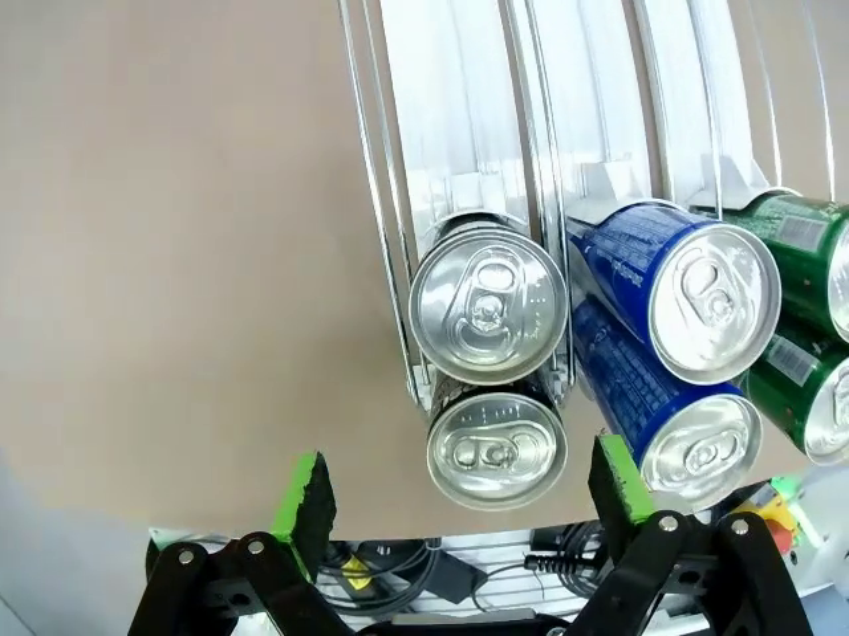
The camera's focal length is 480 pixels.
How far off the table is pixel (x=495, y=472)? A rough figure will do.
12 cm
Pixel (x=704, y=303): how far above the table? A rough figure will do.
14 cm
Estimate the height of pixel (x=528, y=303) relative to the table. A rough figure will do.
12 cm
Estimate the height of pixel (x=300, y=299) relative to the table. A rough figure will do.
0 cm
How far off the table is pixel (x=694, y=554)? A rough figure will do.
21 cm
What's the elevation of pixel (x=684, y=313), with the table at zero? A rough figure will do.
14 cm
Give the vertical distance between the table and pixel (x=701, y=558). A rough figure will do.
21 cm
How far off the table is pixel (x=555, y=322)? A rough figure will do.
12 cm
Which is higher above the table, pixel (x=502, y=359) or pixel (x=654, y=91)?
pixel (x=502, y=359)
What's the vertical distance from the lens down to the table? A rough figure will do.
27 cm
